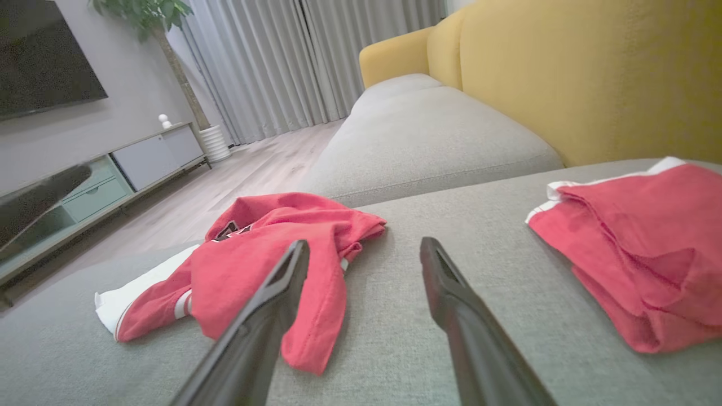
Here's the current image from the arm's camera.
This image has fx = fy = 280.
Prompt: In this picture, how far from the camera is the red garment at 637,242? No need to be exact. Tell me briefly.
Response: It's about 6 inches away.

Prompt: When you look at this picture and think about how far things are from the camera, which would you say is nearer, pixel 404,287 or pixel 144,179? Tell me briefly.
Response: Should be pixel 404,287.

Prompt: For the log: distance between the red garment at 637,242 and the jersey at 264,254? No need to be exact. Tell me briefly.
Response: It comes to 10 inches.

Prompt: Check if the jersey at 264,254 is closer to camera than pixel 251,228. Write 1 for yes and 0 for no.
Response: 1

Prompt: Of the two, pixel 78,375 and pixel 260,304, which one is farther back? Tell me briefly.
Response: The more distant is pixel 78,375.

